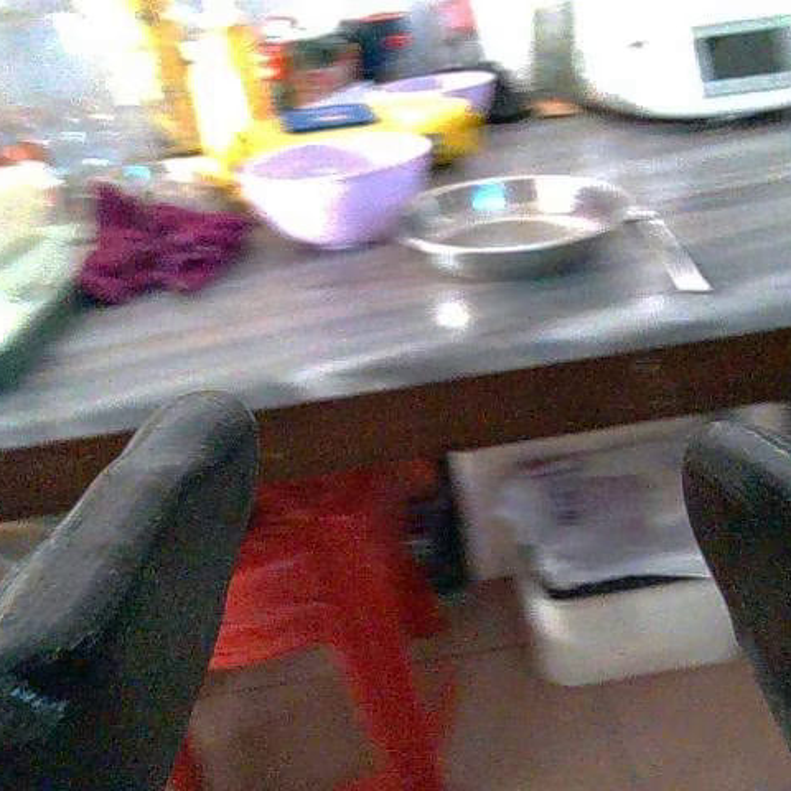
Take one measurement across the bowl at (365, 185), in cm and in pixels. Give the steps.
True size ~ 12.5 cm
Edges: (258, 210), (427, 172)
Size in the image = sqrt((427 - 258)**2 + (210 - 172)**2) = 173 px
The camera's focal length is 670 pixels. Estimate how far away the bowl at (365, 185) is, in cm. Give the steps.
Depth = focal length * true size / size in the image = 670 * 12.5 / 173 = 48.4 cm
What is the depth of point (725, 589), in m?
0.091
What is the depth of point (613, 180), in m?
0.559
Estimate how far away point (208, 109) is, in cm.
73.5
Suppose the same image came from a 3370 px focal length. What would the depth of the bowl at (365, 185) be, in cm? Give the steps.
Depth = focal length * true size / size in the image = 3370 * 12.5 / 173 = 243.5 cm
